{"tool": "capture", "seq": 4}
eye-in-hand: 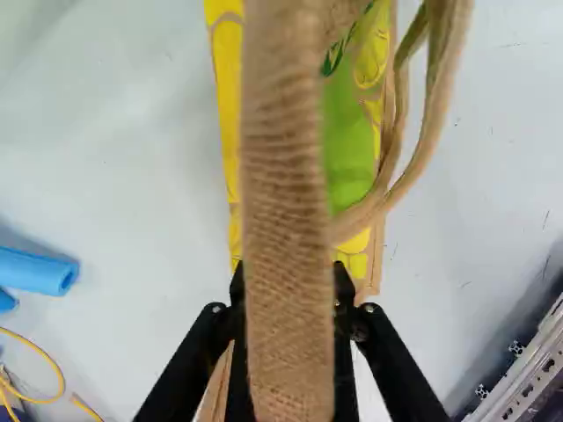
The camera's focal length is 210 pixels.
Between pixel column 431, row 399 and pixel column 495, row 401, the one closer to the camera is pixel column 431, row 399.
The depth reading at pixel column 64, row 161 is 32.2 cm.
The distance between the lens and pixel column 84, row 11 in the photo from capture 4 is 27.7 cm.
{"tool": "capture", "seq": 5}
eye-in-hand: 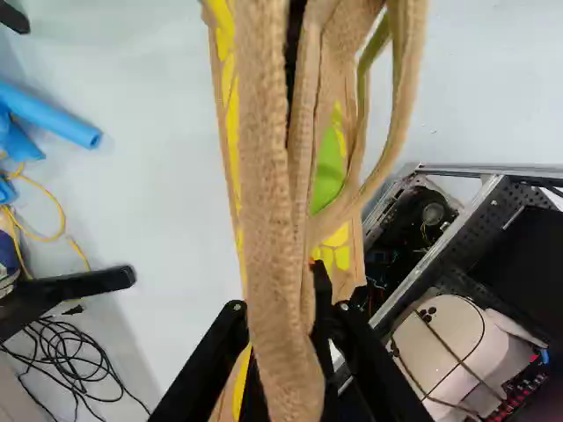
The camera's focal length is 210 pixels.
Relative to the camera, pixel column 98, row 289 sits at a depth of 61.0 cm.
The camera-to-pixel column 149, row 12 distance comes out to 49.0 cm.
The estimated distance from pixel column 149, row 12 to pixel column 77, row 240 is 64.6 cm.
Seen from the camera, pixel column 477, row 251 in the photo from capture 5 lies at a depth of 32.0 cm.
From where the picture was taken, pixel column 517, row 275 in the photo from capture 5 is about 27.2 cm away.
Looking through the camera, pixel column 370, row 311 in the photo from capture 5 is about 53.1 cm away.
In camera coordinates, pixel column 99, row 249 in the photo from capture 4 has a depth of 35.0 cm.
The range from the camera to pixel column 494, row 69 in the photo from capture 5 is 55.8 cm.
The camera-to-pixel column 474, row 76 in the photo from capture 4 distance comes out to 28.1 cm.
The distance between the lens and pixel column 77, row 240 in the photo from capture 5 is 61.5 cm.
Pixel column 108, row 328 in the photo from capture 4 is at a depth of 38.2 cm.
